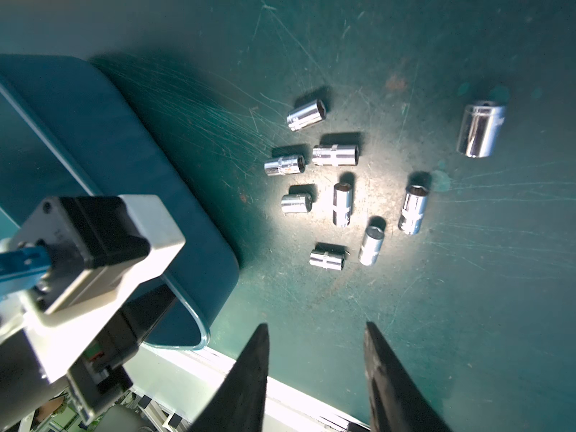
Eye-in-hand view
1. How far would the fingers have to move in a straight line to touch the chrome socket near (417, 192) (cm)?
9.2
